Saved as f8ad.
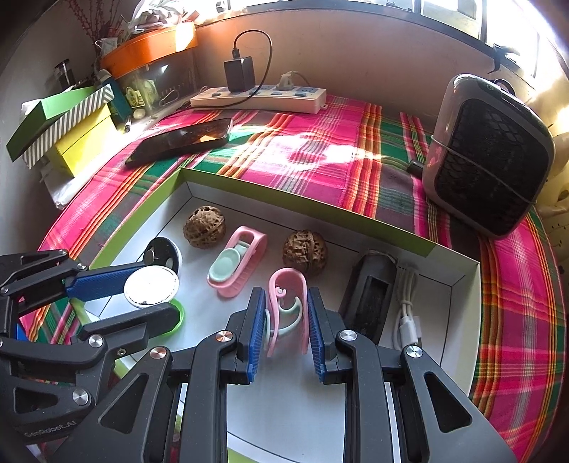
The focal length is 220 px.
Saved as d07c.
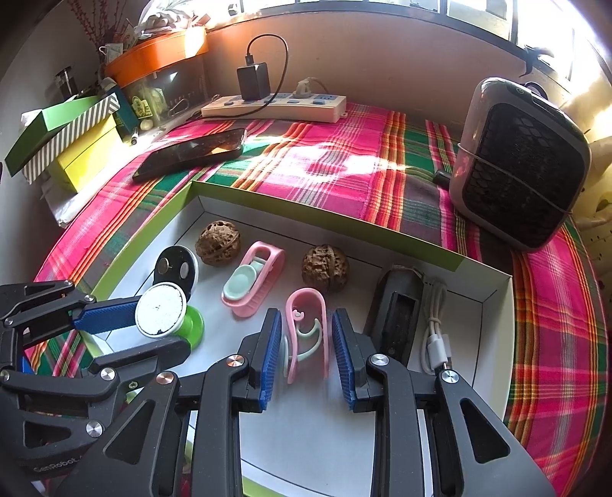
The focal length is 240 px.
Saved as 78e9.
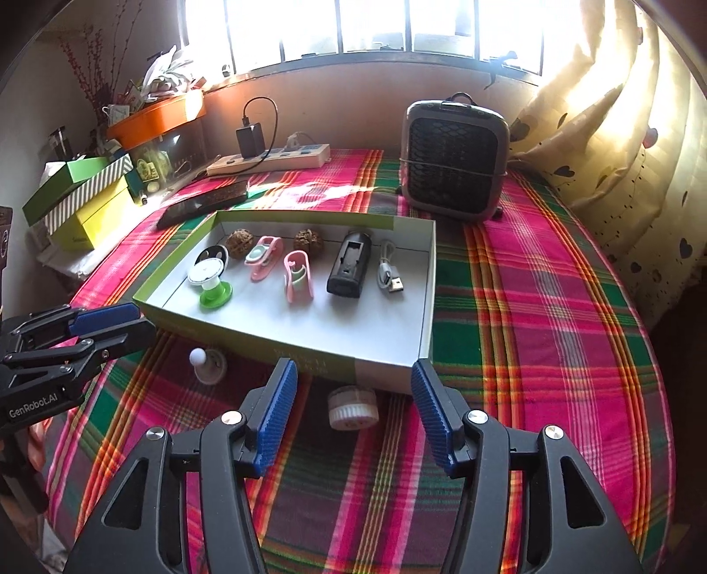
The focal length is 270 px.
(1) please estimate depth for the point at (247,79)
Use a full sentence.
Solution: The camera is separated from the point at (247,79) by 0.46 metres.
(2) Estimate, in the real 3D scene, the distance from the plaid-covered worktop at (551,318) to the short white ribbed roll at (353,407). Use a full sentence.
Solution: The estimated distance from the short white ribbed roll at (353,407) to the plaid-covered worktop at (551,318) is 0.18 metres.
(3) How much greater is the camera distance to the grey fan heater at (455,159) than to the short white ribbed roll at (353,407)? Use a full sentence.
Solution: Along the depth axis, the grey fan heater at (455,159) lies beyond the short white ribbed roll at (353,407) by 0.11 metres.
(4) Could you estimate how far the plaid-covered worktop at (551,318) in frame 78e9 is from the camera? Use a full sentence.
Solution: The range from the camera to the plaid-covered worktop at (551,318) in frame 78e9 is 0.19 metres.
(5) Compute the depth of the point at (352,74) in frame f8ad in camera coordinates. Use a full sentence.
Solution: Seen from the camera, the point at (352,74) in frame f8ad lies at a depth of 0.33 metres.
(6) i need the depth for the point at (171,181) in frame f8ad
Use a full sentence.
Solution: The range from the camera to the point at (171,181) in frame f8ad is 0.16 metres.
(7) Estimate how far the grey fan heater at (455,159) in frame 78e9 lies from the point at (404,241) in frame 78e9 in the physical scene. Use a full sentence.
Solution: The vector from the point at (404,241) in frame 78e9 to the grey fan heater at (455,159) in frame 78e9 has a length of 0.11 metres.
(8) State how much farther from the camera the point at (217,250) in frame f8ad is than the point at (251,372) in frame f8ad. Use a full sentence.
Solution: Seen from the camera, the point at (217,250) in frame f8ad lies further off than the point at (251,372) in frame f8ad by about 0.09 metres.
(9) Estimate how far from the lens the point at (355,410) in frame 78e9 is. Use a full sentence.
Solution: The image puts the point at (355,410) in frame 78e9 at a depth of 0.13 metres.
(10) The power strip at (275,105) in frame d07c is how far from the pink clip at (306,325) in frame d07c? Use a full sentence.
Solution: In the real scene, the pink clip at (306,325) in frame d07c and the power strip at (275,105) in frame d07c are separated by 0.33 metres, point to point.
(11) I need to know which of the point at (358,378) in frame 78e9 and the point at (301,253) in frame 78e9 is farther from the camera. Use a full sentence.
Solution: In terms of distance to the camera, between the point at (358,378) in frame 78e9 and the point at (301,253) in frame 78e9 the larger belongs to the point at (301,253) in frame 78e9.
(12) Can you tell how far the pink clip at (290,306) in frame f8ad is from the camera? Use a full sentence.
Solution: From the lens, the pink clip at (290,306) in frame f8ad is about 0.12 metres away.
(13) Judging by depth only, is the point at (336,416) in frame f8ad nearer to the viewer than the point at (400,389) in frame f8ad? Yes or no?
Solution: No
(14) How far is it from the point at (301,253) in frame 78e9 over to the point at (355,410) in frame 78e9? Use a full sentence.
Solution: A straight line from the point at (301,253) in frame 78e9 to the point at (355,410) in frame 78e9 would be 0.15 metres long.
